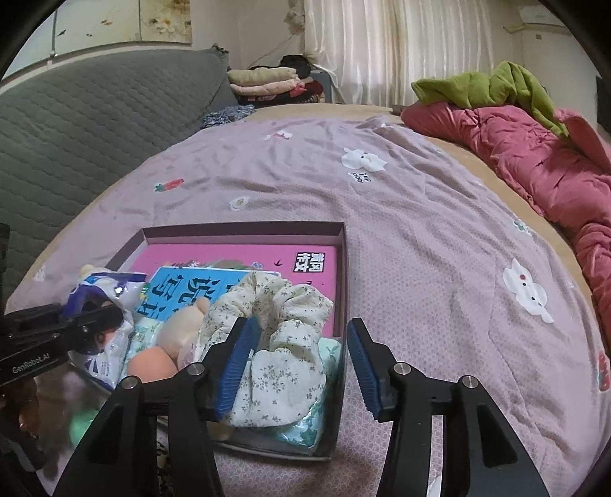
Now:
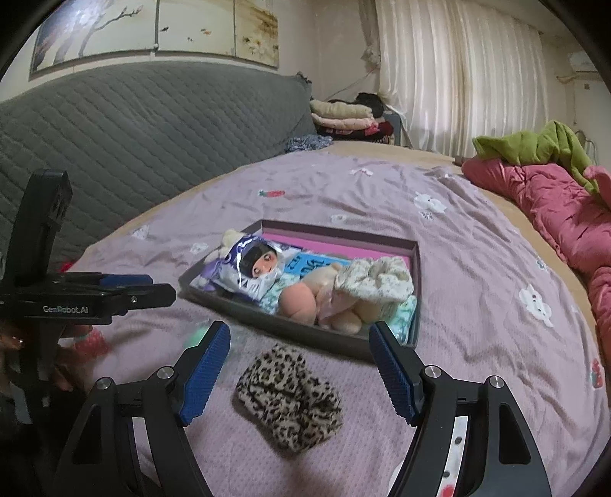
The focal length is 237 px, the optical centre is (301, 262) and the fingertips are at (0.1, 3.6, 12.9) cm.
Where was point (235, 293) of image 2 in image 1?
[94, 379]
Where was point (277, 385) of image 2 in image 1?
out of view
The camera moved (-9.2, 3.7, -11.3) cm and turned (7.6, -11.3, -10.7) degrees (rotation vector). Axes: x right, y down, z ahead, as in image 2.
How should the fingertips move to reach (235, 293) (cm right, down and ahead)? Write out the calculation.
Same point in image 1: (94, 379)
Lens distortion: too large to triangulate
Estimated depth ≈ 26.3 cm
Right of the camera ≈ -7.6 cm
Down from the camera ≈ 3.6 cm
Offset = (right, down, depth) - fingertips = (-7.6, 3.6, 26.3) - (0.1, 3.6, 12.9) = (-7.7, 0.0, 13.4) cm
Would closing now pinch that exact spot? no
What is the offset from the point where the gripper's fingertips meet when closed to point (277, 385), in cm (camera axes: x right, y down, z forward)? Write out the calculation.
Same point in image 1: out of view, so can't triangulate
Estimated depth ≈ 18.3 cm
Right of the camera ≈ -2.0 cm
Down from the camera ≈ 10.6 cm
Offset = (right, down, depth) - fingertips = (-2.0, 10.6, 18.3) - (0.1, 3.6, 12.9) = (-2.1, 7.0, 5.4) cm
Would closing now pinch that exact spot? no
